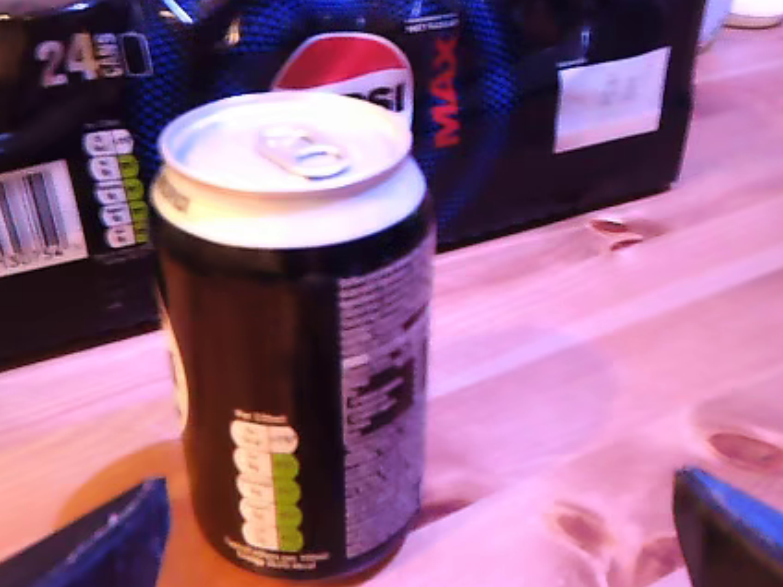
Operator: How much length does the Pepsi Max can have? (in cm) Number only.
Robot: 12.0
